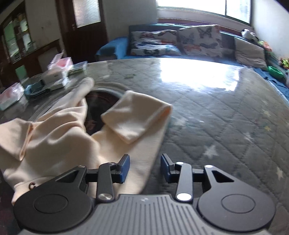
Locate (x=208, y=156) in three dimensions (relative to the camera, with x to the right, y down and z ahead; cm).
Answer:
(9.1, 4.4, 17.3)

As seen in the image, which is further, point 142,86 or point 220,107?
point 142,86

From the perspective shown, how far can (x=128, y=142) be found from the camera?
7.57 inches

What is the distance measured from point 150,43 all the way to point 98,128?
1644 mm

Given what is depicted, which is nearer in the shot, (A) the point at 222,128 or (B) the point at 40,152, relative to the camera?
(B) the point at 40,152

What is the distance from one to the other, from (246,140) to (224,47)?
2046 mm

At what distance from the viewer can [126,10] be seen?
4.658 feet

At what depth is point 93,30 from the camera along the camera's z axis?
1.781 meters

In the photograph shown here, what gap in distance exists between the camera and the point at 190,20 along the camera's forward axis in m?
1.650

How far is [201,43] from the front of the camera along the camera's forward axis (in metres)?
1.450

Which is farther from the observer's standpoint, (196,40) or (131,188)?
(196,40)

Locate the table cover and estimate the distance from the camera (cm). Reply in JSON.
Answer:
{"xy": [225, 118], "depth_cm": 22.3}

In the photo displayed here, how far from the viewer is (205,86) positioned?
30.2 cm

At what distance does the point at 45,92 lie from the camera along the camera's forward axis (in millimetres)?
340

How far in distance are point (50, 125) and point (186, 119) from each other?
0.225m

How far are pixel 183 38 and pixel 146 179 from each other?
1.896m

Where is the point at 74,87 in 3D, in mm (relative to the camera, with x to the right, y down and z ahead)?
(-207, -113, 349)

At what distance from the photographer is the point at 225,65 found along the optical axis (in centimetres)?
41.3
